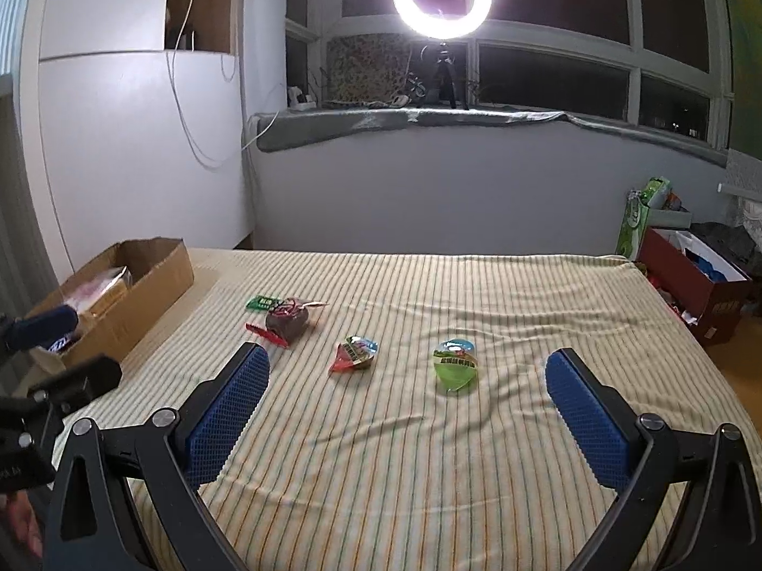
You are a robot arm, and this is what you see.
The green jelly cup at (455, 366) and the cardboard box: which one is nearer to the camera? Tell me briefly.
The closer one is the green jelly cup.
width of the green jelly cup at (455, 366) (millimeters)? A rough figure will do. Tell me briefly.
36mm, roughly.
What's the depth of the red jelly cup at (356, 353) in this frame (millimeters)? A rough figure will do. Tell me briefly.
I'd estimate 279mm.
